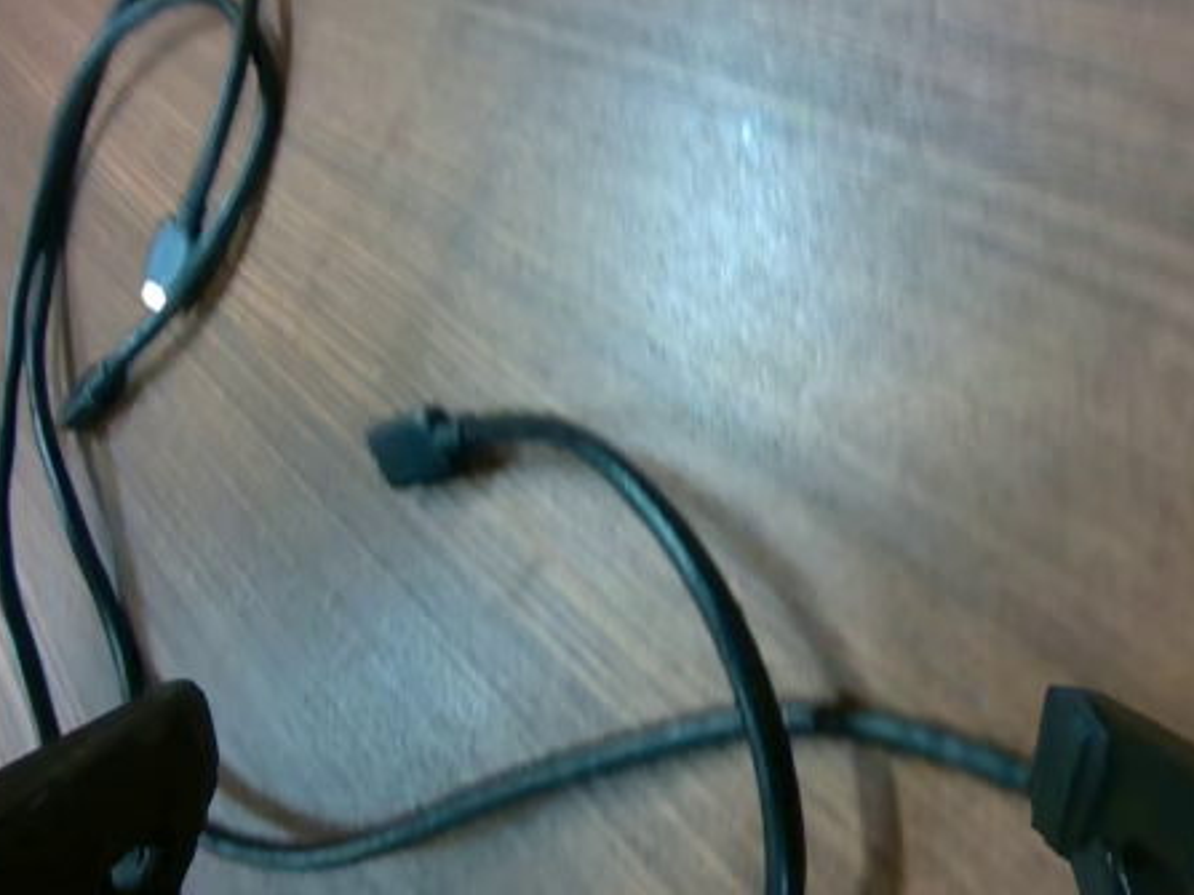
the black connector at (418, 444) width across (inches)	0.6
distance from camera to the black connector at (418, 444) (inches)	7.0
